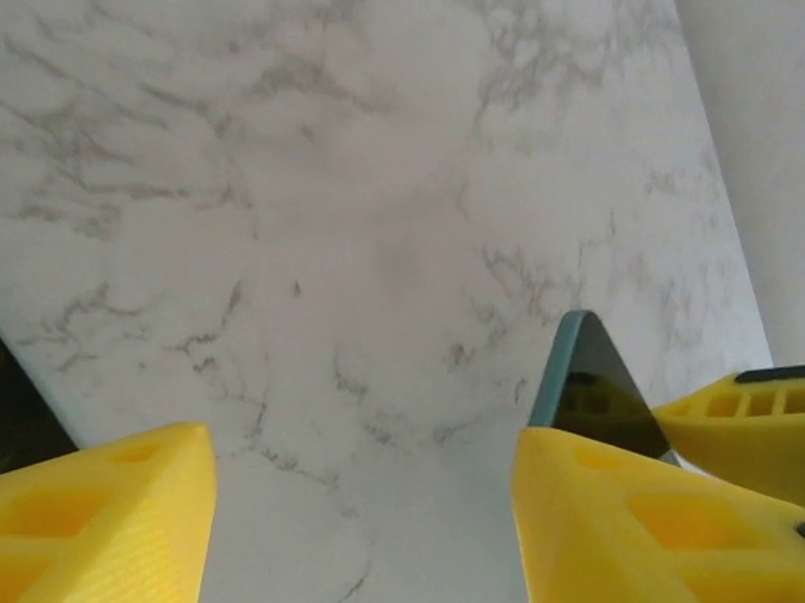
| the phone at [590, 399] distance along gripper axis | 7.6 centimetres |
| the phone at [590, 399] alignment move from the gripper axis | 6.9 centimetres right, 5.5 centimetres down |
